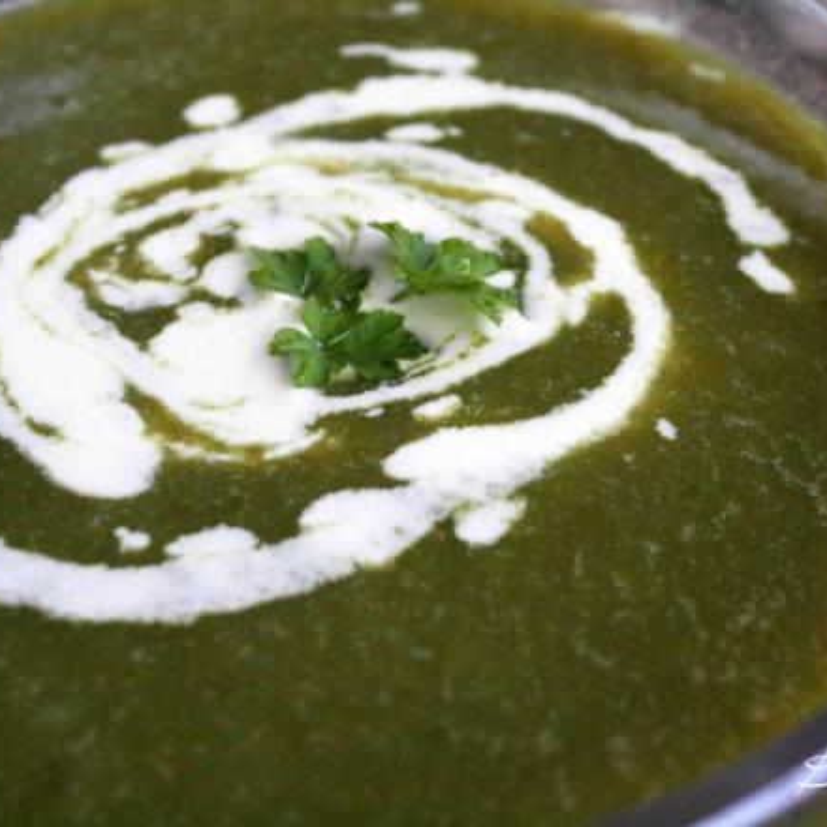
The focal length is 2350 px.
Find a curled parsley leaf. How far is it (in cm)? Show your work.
Position in the image: (346, 344)
Edge pixels: (269, 344), (420, 343)
Size in pixels = sqrt((420 - 269)^2 + (344 - 343)^2) = 151 px
True size ≈ 2.0 cm
Distance = focal length * true size / size in pixels = 2350 * 2.0 / 151 = 31.1 cm
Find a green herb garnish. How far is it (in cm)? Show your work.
Position in the image: (369, 327)
Edge pixels: (269, 343), (510, 265)
Size in pixels = sqrt((510 - 269)^2 + (343 - 265)^2) = 253 px
True size ≈ 3.4 cm
Distance = focal length * true size / size in pixels = 2350 * 3.4 / 253 = 31.6 cm
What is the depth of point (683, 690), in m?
0.274
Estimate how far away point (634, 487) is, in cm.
29.4
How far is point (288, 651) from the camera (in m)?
0.276
